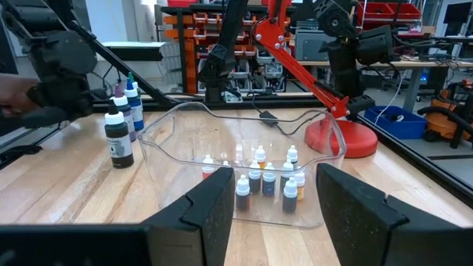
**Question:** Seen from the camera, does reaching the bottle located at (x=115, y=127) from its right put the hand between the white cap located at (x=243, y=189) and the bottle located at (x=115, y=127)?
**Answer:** Yes.

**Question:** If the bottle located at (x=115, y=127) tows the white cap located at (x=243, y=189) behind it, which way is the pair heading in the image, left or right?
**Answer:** Left.

